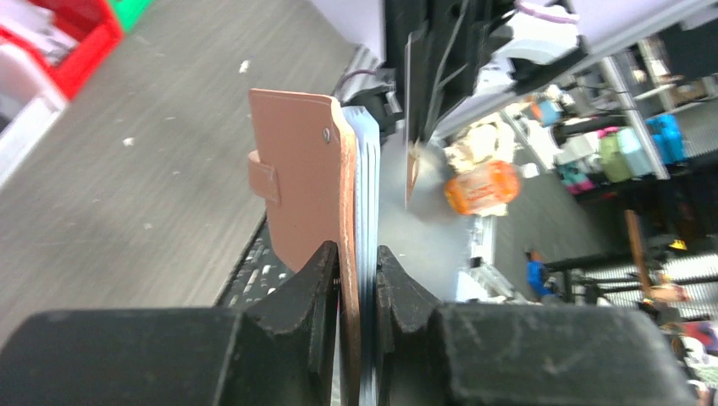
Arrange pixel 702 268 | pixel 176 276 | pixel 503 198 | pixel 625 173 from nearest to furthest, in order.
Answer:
pixel 176 276 → pixel 503 198 → pixel 702 268 → pixel 625 173

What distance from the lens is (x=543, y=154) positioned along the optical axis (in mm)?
1424

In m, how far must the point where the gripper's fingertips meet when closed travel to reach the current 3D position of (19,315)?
0.362

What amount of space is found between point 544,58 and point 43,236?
24.33 inches

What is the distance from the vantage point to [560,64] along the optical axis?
1.703 feet

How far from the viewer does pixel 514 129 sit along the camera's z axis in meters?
1.381

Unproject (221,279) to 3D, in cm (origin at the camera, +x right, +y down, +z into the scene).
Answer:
(-17.4, 9.4, 46.4)

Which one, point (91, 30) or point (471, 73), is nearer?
point (471, 73)

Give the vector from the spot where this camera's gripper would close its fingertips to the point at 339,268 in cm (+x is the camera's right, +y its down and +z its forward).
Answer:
(-0.4, 0.3, -3.1)

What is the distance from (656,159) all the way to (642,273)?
6.662 feet

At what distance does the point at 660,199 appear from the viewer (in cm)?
437.4

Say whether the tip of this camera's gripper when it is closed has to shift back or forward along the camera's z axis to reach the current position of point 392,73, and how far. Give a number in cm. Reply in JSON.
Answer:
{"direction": "forward", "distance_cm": 13.5}

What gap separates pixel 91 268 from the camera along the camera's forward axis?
1.227 ft

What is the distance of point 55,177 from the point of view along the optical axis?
37.6 centimetres

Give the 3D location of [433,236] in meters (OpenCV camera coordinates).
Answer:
(0.168, 0.069, 0.818)

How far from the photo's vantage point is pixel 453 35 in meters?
0.227

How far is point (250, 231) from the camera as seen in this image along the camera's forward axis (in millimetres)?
513

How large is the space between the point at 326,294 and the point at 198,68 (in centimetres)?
54.4

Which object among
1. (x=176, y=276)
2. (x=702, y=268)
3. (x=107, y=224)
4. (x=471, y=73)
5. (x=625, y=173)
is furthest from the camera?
(x=625, y=173)

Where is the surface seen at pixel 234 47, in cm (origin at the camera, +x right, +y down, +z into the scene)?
(-20.2, -25.6, 59.2)

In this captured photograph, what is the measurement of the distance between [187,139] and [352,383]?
1.518 ft

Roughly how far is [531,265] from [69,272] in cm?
342.1

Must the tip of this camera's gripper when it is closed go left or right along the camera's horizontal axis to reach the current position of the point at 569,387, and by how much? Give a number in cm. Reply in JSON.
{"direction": "right", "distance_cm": 2.0}

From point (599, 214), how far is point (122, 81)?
20.450 feet

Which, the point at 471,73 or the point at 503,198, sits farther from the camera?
the point at 503,198

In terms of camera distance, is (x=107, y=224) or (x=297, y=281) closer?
(x=297, y=281)

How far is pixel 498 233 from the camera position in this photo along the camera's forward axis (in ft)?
9.761
